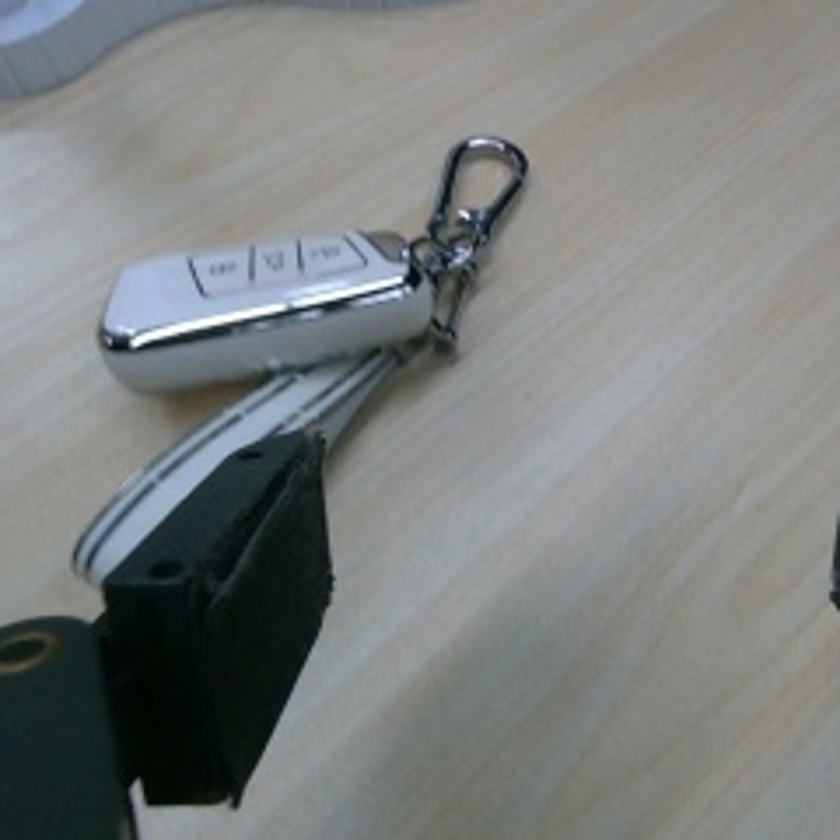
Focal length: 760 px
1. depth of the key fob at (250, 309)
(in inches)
About 6.0 inches.
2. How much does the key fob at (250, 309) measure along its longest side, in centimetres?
About 6.6 centimetres.
